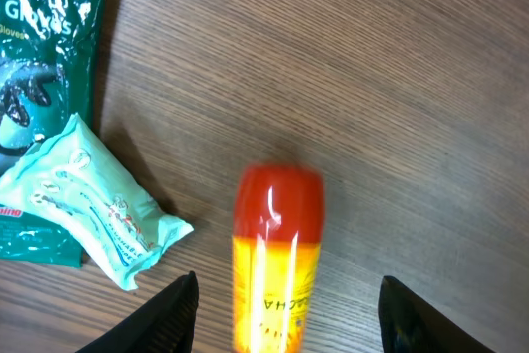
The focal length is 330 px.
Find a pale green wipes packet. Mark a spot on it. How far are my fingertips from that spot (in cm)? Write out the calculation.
Where the fingertips would meet: at (287, 291), depth ≈ 9.5 cm
Pale green wipes packet: at (67, 183), depth ≈ 20.7 cm
Ahead = object depth − fingertip depth = 20.7 − 9.5 = 11.2 cm
Right of the fingertips ≈ -14.2 cm
Down from the fingertips ≈ -2.7 cm
Straight-line distance = √(ahead² + right² + down²) = √(11.2² + (-14.2)² + (-2.7)²) = 18.3 cm
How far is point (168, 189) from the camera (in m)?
0.253
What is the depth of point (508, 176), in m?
0.263
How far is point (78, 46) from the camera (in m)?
0.203
